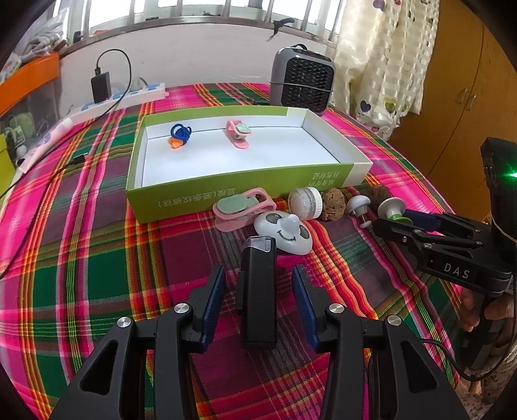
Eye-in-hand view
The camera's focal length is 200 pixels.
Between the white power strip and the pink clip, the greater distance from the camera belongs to the white power strip.
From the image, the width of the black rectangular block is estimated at twenty-one millimetres.
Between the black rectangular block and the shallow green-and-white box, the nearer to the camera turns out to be the black rectangular block.
